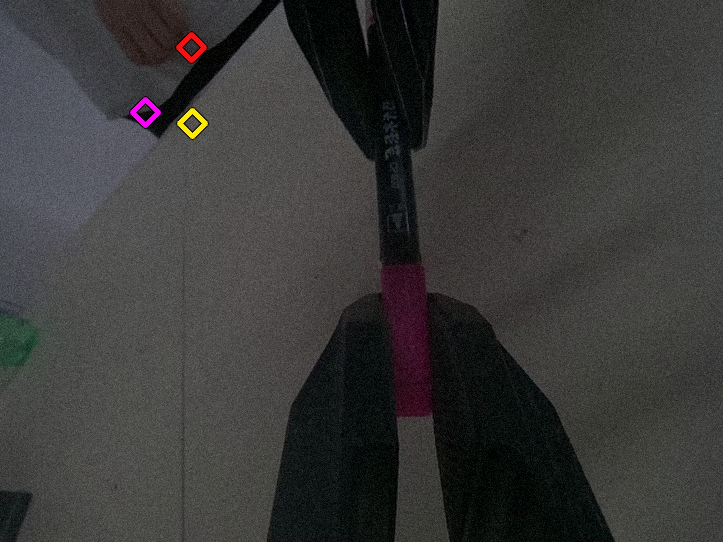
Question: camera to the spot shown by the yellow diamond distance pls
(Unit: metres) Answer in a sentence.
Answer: The camera is separated from the spot shown by the yellow diamond by 0.535 metres.

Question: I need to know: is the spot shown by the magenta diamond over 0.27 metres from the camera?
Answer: Yes

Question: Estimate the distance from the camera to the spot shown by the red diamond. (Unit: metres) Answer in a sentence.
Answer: The depth of the spot shown by the red diamond is 0.576 metres.

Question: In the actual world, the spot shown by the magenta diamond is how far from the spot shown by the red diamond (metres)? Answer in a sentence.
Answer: The real-world distance between the spot shown by the magenta diamond and the spot shown by the red diamond is approximately 0.140 metres.

